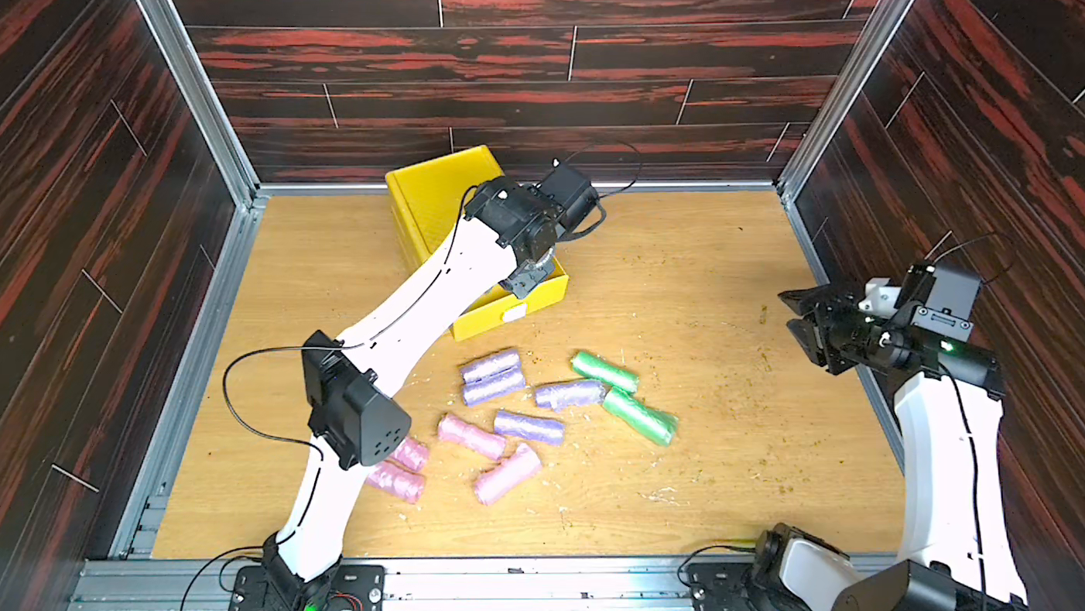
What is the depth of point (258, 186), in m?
1.269
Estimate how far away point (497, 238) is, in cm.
54.1
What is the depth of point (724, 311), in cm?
104.5
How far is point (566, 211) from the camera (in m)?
0.615
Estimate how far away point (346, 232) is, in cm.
116.1
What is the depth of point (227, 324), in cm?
103.0
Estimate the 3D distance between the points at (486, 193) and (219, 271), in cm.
81.4
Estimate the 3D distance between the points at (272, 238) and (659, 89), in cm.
81.4
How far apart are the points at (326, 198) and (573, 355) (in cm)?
61.7
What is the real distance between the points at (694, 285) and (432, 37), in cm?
66.3
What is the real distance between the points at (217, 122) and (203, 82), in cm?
7.9
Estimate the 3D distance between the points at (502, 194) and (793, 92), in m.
0.801
